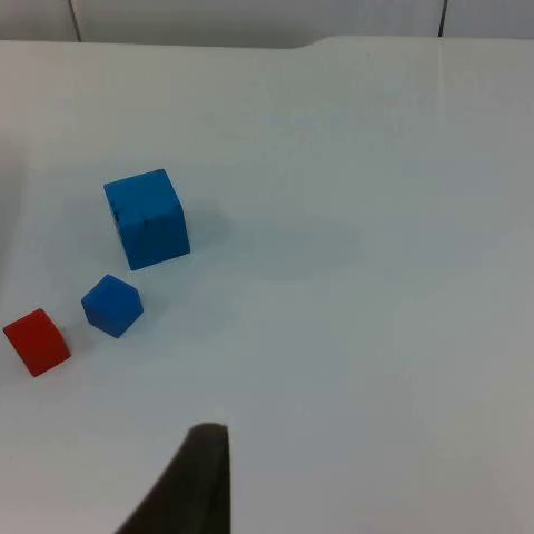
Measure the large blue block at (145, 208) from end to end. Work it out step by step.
Physical size ≈ 6.8 cm
Edges: (135, 176), (163, 260)
Size in pixels = sqrt((163 - 135)^2 + (260 - 176)^2) = 89 px
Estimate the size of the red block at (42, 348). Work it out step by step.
Physical size ≈ 3.9 cm
Edges: (22, 318), (54, 366)
Size in pixels = sqrt((54 - 22)^2 + (366 - 318)^2) = 58 px
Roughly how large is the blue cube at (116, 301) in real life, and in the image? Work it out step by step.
Physical size ≈ 4.0 cm
Edges: (93, 325), (131, 287)
Size in pixels = sqrt((131 - 93)^2 + (325 - 287)^2) = 54 px
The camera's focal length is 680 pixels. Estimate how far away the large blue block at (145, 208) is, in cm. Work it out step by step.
Depth = focal length * physical size / size in pixels = 680 * 6.8 / 89 = 52.0 cm
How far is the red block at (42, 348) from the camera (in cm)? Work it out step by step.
Depth = focal length * physical size / size in pixels = 680 * 3.9 / 58 = 45.7 cm
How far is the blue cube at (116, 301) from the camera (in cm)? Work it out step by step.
Depth = focal length * physical size / size in pixels = 680 * 4.0 / 54 = 50.4 cm
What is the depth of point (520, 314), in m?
0.481
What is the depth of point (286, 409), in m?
0.439
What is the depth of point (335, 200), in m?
0.566
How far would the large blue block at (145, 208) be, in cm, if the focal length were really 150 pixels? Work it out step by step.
Depth = focal length * physical size / size in pixels = 150 * 6.8 / 89 = 11.5 cm
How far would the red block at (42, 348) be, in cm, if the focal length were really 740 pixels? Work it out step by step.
Depth = focal length * physical size / size in pixels = 740 * 3.9 / 58 = 49.8 cm
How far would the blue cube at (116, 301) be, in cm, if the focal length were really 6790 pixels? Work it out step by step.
Depth = focal length * physical size / size in pixels = 6790 * 4.0 / 54 = 503.0 cm
